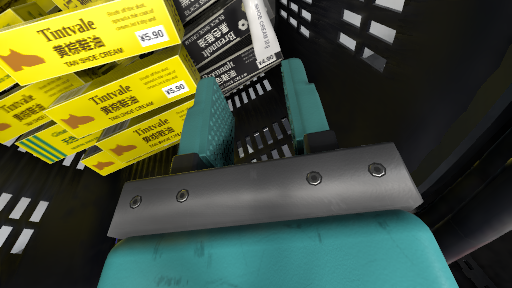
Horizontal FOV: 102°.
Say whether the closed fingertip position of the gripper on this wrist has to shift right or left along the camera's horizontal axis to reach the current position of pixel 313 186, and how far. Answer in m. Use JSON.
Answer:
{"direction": "right", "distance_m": 0.018}

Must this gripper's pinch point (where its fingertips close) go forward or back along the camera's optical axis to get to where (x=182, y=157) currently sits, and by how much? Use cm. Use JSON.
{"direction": "back", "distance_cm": 4.2}

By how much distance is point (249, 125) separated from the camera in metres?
0.27

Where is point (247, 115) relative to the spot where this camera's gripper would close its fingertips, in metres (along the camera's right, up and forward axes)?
(-0.011, 0.008, 0.153)

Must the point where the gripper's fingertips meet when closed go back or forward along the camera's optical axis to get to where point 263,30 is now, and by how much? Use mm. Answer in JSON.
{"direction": "forward", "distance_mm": 79}

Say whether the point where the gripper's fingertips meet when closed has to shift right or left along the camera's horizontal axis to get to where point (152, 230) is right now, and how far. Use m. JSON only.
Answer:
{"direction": "left", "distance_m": 0.032}

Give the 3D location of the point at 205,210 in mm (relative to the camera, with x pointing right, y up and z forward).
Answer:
(-16, -21, 65)

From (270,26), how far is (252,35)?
0.02 m

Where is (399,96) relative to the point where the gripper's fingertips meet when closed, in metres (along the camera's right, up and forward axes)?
(0.100, 0.002, 0.015)

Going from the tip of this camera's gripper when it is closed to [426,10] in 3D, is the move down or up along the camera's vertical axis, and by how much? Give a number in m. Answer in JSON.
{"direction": "up", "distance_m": 0.041}

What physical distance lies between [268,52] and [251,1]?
0.173 feet

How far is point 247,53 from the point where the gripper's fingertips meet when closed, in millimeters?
129

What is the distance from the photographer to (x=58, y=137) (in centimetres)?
26.8

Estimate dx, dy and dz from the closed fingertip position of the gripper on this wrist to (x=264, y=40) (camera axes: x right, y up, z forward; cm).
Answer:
(1.0, 7.6, 8.7)

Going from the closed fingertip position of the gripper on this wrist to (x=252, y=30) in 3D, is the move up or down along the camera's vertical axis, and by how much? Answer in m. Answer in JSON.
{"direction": "up", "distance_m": 0.082}

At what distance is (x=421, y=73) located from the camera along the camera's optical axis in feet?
0.41

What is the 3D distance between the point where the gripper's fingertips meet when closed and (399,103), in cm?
10.2

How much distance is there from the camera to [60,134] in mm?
266

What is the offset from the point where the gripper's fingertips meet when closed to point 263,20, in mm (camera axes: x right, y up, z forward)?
(8, 88, 72)
